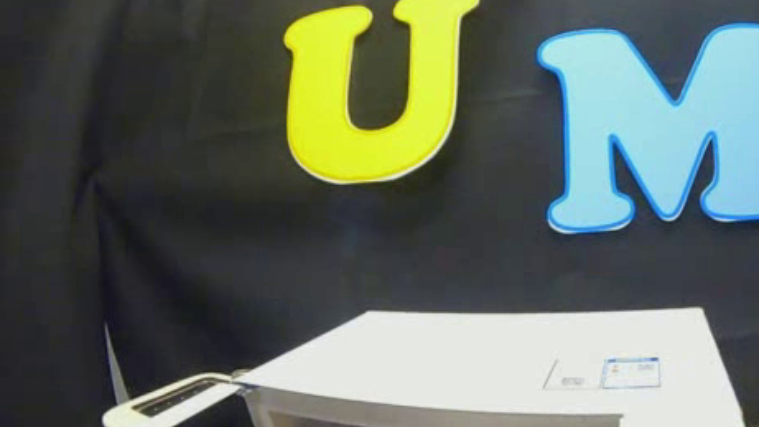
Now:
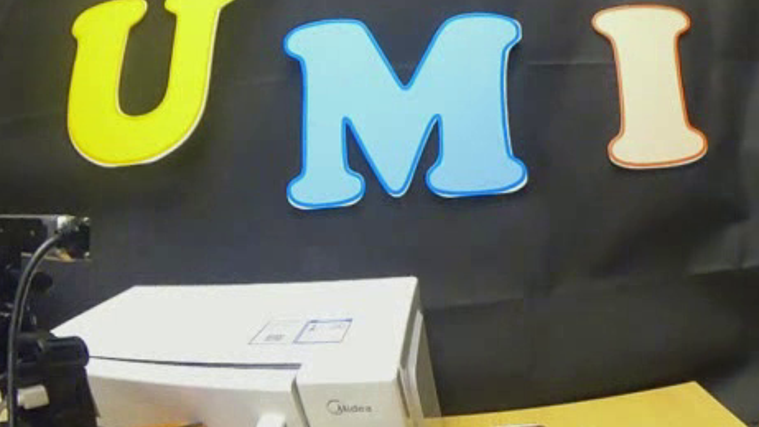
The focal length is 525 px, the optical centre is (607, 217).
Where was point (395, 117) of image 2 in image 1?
[667, 135]
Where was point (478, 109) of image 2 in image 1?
[753, 126]
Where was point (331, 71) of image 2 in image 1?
[594, 85]
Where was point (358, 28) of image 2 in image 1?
[617, 39]
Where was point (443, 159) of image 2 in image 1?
[719, 180]
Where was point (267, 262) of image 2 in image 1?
[526, 289]
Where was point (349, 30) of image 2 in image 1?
[609, 41]
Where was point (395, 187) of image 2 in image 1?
[667, 209]
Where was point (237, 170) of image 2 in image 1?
[487, 189]
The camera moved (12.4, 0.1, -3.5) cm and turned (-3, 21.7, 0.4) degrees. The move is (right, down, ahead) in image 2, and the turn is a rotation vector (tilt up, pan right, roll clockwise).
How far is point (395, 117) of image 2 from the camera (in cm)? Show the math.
In image 1: (667, 135)
Lens distortion: too large to triangulate
Depth by eye ≈ 69.4 cm
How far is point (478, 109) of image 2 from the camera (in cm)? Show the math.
In image 1: (753, 126)
Lens distortion: too large to triangulate
Depth by eye ≈ 73.5 cm
